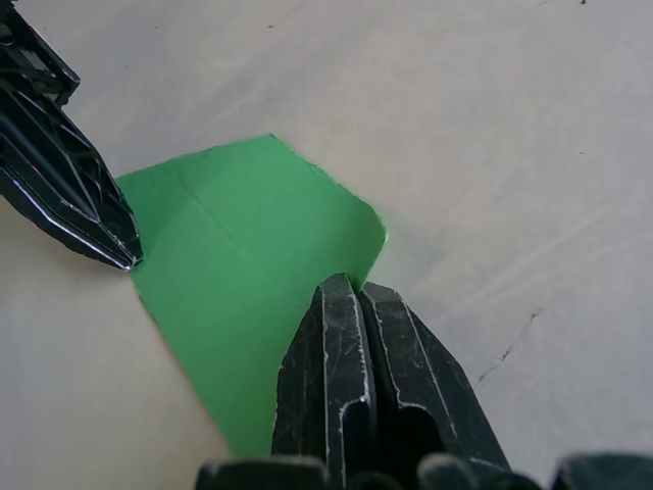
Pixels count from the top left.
Question: Does the spot at pixel column 486, row 244 lie farther from the camera than the spot at pixel column 218, row 254? True or false?
Answer: false

Question: distance from camera to the spot at pixel column 43, row 338 in mm? Just the number.
Answer: 150

Question: distance the spot at pixel column 625, row 115 and the spot at pixel column 218, row 254
Report lengths in mm. Just the number.
Answer: 121

Question: What distance is the spot at pixel column 625, row 115 from the camera at in mm? Just the number.
Answer: 100

Question: Is the spot at pixel column 65, row 152 more remote from the camera than the spot at pixel column 513, row 443? True or false?
Answer: true

